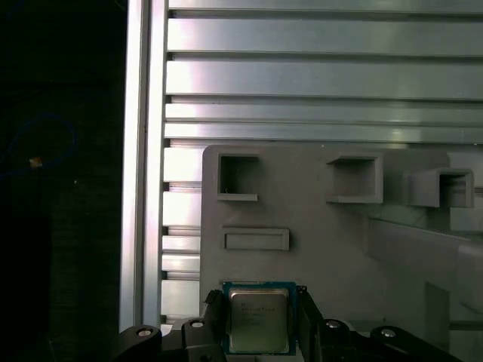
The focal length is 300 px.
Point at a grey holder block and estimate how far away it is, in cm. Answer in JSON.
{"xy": [358, 170], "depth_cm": 25.2}
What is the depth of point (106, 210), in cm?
111.5
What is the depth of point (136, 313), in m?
0.27
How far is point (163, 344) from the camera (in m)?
0.10
